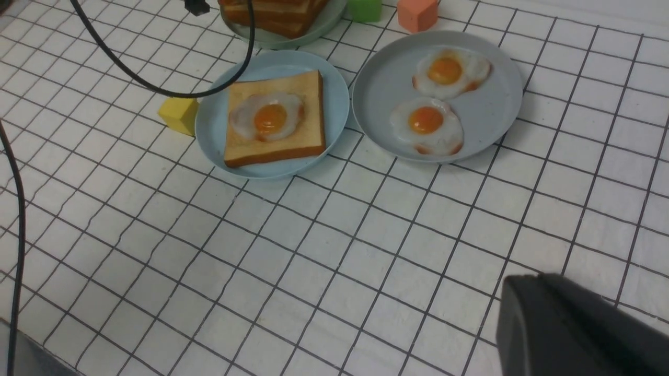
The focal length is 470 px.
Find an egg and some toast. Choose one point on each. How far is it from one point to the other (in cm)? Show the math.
Egg: at (426, 126), depth: about 52.4 cm
Toast: at (247, 152), depth: about 53.7 cm
Offset across the image: about 20.2 cm
Depth offset = 53.7 - 52.4 = 1.3 cm
Straight-line distance = sqrt(offset across the image^2 + depth offset^2) = sqrt(20.2^2 + 1.3^2) = 20.2 cm
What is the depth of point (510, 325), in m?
0.093
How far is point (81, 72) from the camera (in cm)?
68.1
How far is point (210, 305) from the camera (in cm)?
47.5
